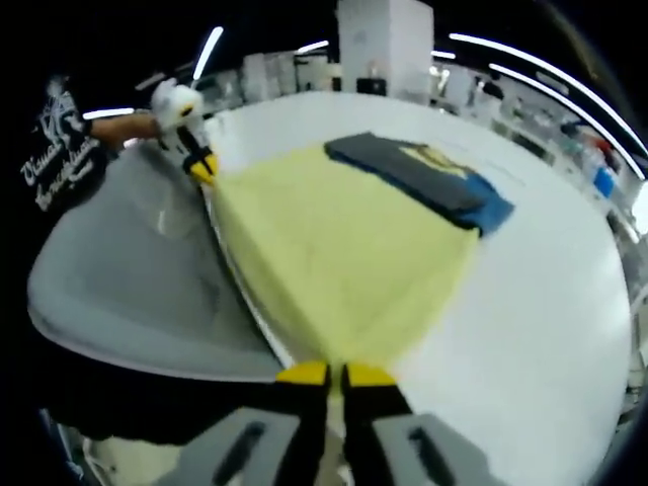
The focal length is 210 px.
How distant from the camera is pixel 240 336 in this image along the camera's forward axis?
0.144 metres

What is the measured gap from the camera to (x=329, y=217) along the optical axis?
223 millimetres

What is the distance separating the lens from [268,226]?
20.8cm

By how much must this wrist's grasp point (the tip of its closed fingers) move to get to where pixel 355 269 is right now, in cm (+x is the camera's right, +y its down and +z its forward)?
(0.8, -5.0, 4.7)

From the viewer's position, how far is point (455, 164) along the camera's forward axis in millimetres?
320

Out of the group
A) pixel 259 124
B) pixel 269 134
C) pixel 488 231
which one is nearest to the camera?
pixel 488 231

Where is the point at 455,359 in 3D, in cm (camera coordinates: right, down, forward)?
(8.8, 7.0, 12.4)

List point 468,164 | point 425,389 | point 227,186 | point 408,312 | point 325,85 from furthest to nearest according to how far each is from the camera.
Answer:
point 325,85, point 468,164, point 227,186, point 408,312, point 425,389

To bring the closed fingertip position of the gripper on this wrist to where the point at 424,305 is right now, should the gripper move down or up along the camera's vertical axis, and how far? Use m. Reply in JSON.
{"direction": "up", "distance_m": 0.024}

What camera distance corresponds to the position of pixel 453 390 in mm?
110

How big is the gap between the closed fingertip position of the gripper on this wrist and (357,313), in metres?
0.027

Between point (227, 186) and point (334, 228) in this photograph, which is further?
point (227, 186)

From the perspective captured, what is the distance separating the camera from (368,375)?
0.299ft

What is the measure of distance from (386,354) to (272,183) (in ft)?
0.834

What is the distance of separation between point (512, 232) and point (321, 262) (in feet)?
0.837

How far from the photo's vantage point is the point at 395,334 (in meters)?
0.133

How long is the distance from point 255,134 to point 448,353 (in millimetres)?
655

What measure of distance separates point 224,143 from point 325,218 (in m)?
0.511

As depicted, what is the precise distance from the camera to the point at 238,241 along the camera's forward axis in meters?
0.196

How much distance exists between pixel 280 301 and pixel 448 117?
105.2cm

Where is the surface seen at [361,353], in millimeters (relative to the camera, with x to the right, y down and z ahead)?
(18, 56, 122)

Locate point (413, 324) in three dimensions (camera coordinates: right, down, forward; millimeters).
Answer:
(57, 43, 138)

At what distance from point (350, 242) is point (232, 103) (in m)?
6.037

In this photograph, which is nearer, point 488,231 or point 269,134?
point 488,231

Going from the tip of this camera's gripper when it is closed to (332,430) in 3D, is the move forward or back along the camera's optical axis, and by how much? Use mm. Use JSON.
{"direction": "back", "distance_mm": 28}

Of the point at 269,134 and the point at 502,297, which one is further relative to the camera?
the point at 269,134

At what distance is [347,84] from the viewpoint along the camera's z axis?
91.57 inches
